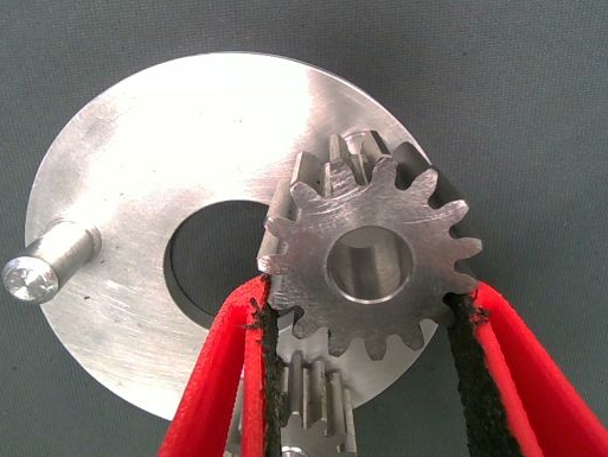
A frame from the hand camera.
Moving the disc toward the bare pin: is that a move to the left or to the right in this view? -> left
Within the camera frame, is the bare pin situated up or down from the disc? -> down
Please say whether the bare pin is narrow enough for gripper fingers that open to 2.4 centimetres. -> Yes
